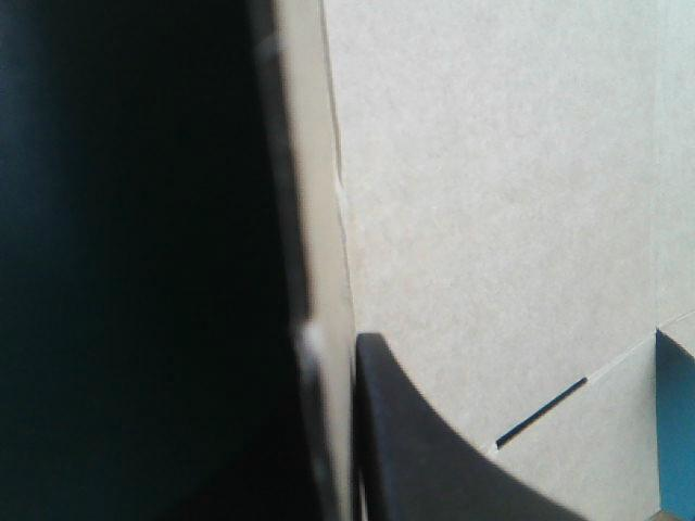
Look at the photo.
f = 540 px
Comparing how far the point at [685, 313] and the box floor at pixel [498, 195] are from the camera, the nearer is the box floor at pixel [498, 195].
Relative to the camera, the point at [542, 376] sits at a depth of 8.7 inches.
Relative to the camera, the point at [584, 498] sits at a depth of 9.9 inches.
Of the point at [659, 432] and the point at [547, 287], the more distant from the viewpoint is the point at [659, 432].
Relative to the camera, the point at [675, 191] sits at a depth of 10.0 inches.
